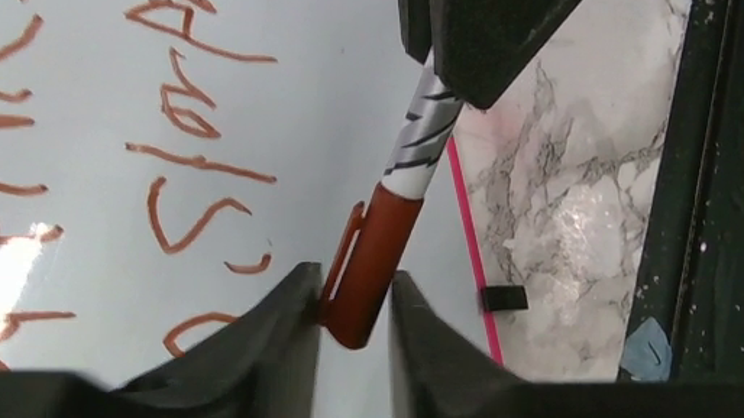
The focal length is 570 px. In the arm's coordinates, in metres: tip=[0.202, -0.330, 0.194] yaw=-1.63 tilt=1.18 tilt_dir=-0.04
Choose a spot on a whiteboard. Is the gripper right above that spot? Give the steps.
Whiteboard: at (157, 51)
Where the gripper would land: (350, 285)
Gap right in the picture ≈ -0.091 m
Gap up in the picture ≈ 0.114 m
Picture right, in the arm's axes = (cos(yaw), sin(yaw)) = (cos(-1.63), sin(-1.63)) = (-0.059, -0.998)
Picture up, in the arm's axes = (-sin(yaw), cos(yaw)) = (0.998, -0.059)
Move = gap right × picture right + gap up × picture up = -0.091 × (-0.059, -0.998) + 0.114 × (0.998, -0.059) = (0.119, 0.084) m
Target = tip + move = (0.202, -0.330) + (0.119, 0.084) = (0.321, -0.246) m
Length of the move = √(0.119² + 0.084²) = 0.146 m
Lined up (within 0.02 m)? 0.146 ≥ 0.02, so no
